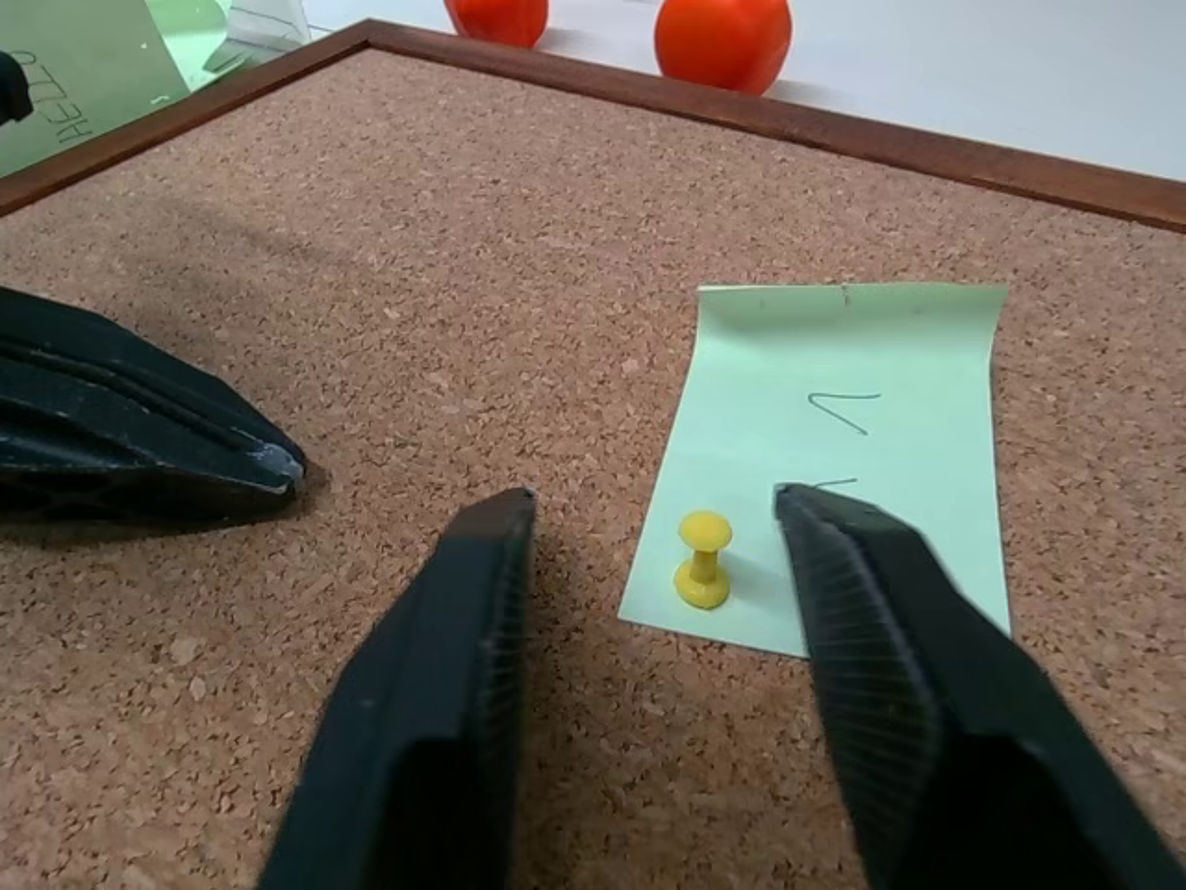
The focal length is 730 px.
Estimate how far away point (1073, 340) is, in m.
0.131
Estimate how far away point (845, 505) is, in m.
0.103
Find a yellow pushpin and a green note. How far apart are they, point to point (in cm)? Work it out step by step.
Yellow pushpin: at (701, 583), depth ≈ 10.1 cm
Green note: at (845, 388), depth ≈ 12.7 cm
Difference in the image plane ≈ 4.2 cm
Depth difference = 12.7 - 10.1 = 2.6 cm
Straight-line distance = √(difference in the image plane² + depth difference²) = √(4.2² + 2.6²) = 4.9 cm
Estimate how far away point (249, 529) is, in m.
0.116
